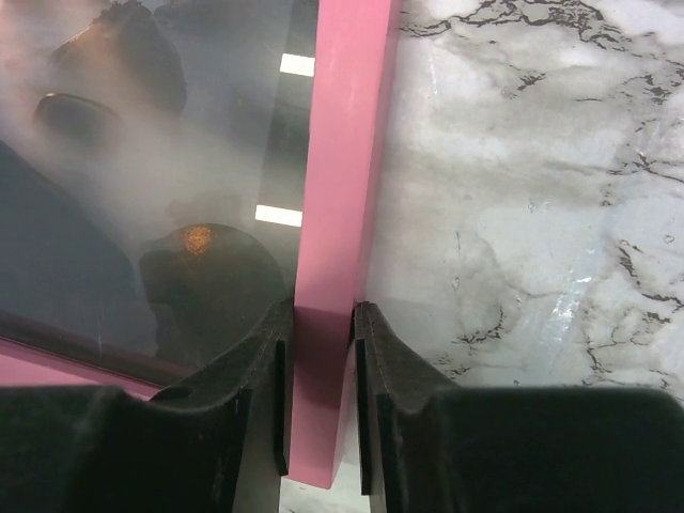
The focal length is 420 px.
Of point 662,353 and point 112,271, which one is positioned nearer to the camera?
point 662,353

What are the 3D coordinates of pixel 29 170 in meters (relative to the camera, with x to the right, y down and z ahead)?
(-0.137, -0.038, 0.180)

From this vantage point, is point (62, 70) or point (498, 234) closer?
point (498, 234)

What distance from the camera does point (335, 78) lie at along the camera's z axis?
11.8 cm

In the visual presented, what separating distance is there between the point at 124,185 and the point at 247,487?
0.14 metres

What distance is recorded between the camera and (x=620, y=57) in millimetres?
118

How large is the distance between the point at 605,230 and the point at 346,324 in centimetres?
8.7

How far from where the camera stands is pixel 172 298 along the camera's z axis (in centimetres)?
17.7

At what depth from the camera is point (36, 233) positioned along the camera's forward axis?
0.19 metres

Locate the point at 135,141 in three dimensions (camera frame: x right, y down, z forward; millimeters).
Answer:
(-82, -46, 163)

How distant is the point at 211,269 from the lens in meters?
0.17

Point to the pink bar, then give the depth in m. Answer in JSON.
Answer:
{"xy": [342, 160], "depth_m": 0.124}

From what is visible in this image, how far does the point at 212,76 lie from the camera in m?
0.15

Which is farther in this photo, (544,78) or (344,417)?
(344,417)

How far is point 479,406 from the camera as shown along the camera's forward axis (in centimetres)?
3.3

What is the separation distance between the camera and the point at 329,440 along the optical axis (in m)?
0.15

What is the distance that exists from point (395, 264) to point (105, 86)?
0.13 meters

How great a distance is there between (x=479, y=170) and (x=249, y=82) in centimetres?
8.4
